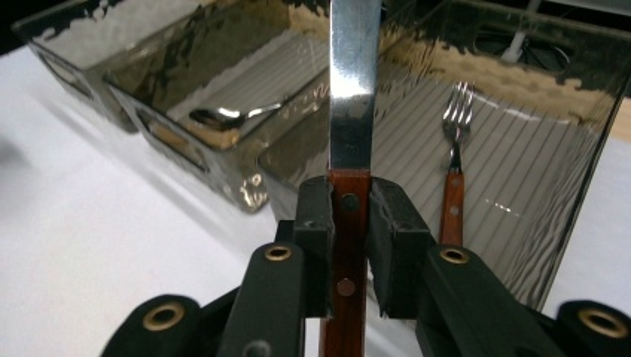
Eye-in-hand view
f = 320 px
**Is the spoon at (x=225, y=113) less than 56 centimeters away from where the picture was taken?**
yes

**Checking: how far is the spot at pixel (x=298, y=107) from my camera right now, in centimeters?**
I'd estimate 23.1 centimeters.

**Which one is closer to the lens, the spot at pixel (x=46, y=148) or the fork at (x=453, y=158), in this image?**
The fork at (x=453, y=158) is the nearer one.

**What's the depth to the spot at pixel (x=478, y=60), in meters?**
It's 0.319 meters away.

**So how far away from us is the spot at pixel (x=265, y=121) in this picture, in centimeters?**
I'd say 21.2 centimeters.

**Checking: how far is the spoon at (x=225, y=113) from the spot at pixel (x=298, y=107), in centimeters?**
I'd say 12.8 centimeters.

